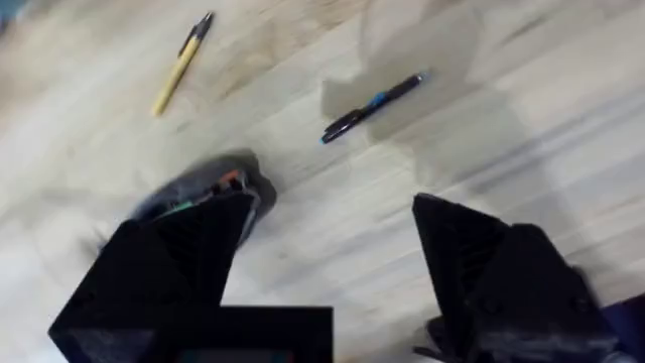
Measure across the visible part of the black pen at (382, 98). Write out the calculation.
Physical size ≈ 13.6 cm
Opposite edges: (320, 139), (423, 73)
Size in the image = sqrt((423 - 320)^2 + (139 - 73)^2) = 122 px
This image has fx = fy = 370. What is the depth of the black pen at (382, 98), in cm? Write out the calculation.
Distance = focal length * physical size / size in the image = 370 * 13.6 / 122 = 41.2 cm
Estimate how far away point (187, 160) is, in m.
0.479
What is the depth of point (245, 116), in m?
0.449
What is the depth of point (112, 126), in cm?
48.2
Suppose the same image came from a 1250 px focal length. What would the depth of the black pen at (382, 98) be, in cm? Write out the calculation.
Distance = focal length * physical size / size in the image = 1250 * 13.6 / 122 = 139.3 cm
